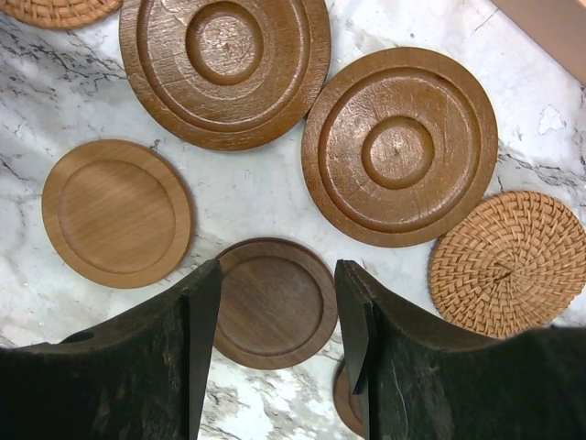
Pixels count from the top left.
the plain dark brown wooden coaster @ 277,316 along-axis offset from the gripper tips (cm) = 1.8
the woven coaster @ 507,268 along-axis offset from the gripper tips (cm) = 3.5
lateral move to align with the woven coaster @ 507,268 (cm) = right: 13.9
left/right shift for the plain dark brown wooden coaster @ 277,316 (cm) = left: 0.4
